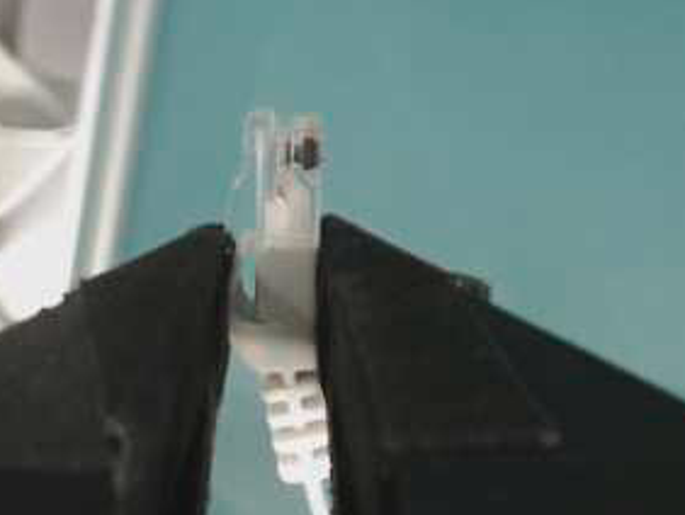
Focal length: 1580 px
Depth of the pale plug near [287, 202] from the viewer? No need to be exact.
14 centimetres
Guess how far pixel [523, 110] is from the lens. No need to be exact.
22 centimetres
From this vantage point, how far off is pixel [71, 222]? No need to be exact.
20 centimetres
